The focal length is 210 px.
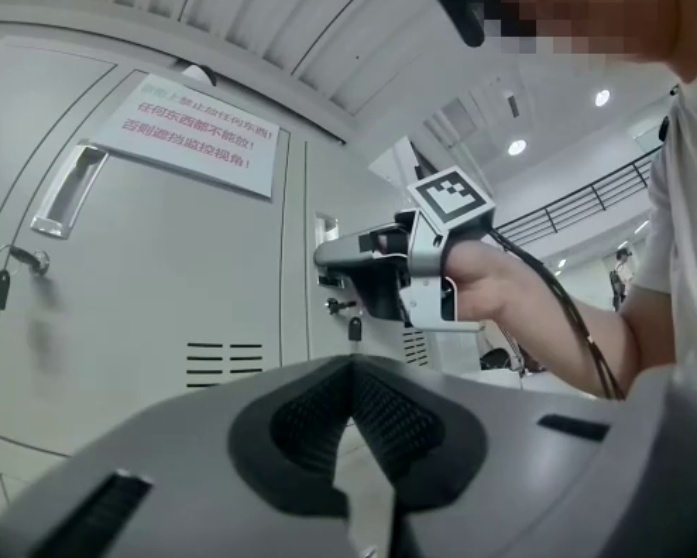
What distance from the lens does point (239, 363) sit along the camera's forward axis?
17.5 centimetres

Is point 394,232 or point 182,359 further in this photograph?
point 394,232

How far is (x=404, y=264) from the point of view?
0.691 feet

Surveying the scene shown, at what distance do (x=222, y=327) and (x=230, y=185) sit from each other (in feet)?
0.506

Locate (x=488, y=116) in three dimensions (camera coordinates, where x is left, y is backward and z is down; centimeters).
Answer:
(-295.4, -317.5, -327.1)

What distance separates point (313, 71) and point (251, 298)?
1.415 m

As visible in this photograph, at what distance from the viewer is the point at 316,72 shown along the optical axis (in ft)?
2.973

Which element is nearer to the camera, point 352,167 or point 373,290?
point 373,290

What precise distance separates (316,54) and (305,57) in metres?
0.066

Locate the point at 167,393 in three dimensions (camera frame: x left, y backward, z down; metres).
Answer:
(0.140, -0.129, 0.094)

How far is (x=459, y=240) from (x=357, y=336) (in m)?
0.161

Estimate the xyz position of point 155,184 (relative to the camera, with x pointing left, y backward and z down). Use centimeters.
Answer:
(18.9, -15.2, -8.7)

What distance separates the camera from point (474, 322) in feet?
0.560

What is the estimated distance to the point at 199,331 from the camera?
16.0 cm

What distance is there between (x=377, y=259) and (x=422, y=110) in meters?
1.267

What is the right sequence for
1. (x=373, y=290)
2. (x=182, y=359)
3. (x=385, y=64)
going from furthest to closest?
(x=385, y=64) → (x=373, y=290) → (x=182, y=359)

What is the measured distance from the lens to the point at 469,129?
353.4 centimetres

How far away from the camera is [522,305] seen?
0.499ft

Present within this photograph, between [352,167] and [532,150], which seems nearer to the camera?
[352,167]

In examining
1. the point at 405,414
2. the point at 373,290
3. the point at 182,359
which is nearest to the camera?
the point at 405,414

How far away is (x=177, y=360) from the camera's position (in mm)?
141

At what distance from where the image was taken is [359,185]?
1.250ft

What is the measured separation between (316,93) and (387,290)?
1399 millimetres
